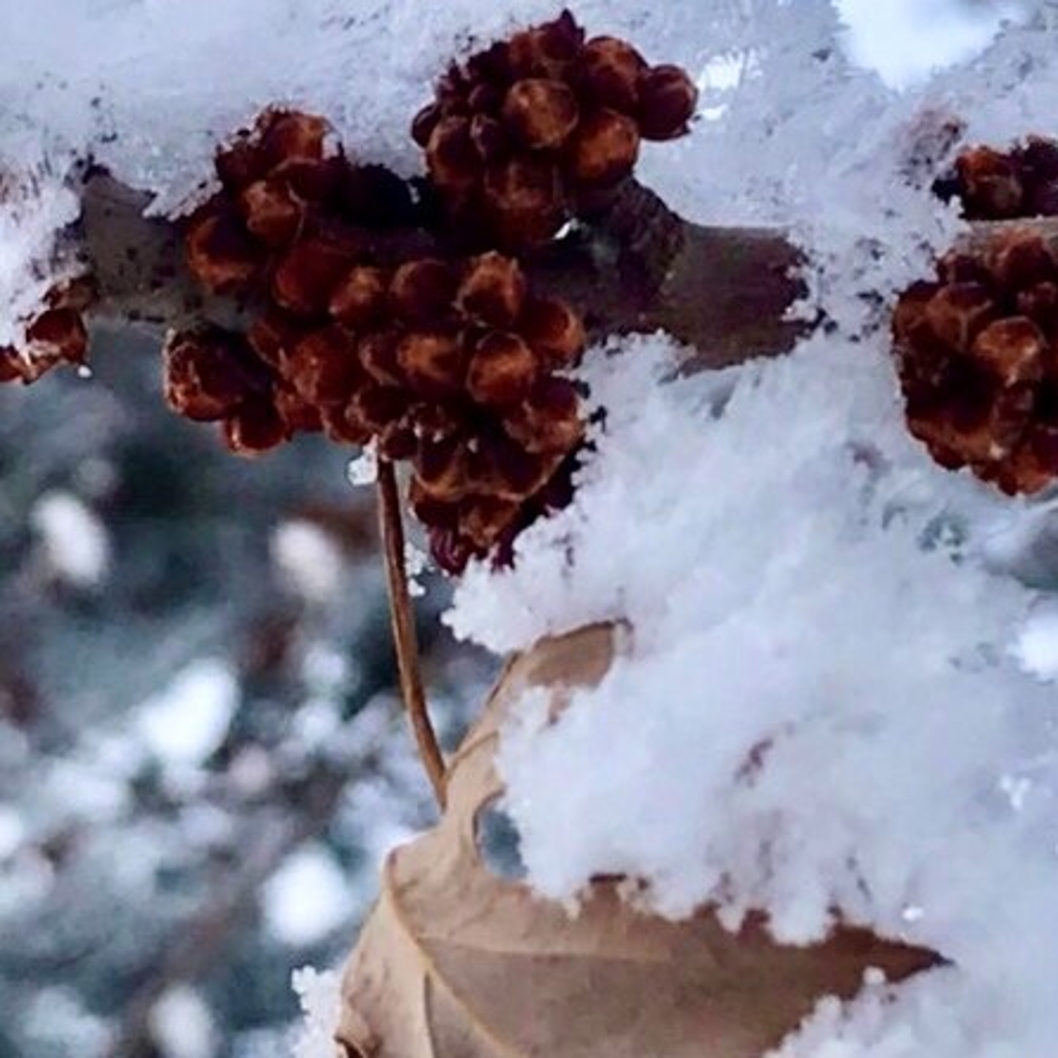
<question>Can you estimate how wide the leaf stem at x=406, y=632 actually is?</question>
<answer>0.1 centimeters.</answer>
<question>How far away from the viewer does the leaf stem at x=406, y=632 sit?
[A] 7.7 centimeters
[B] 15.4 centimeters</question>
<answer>B</answer>
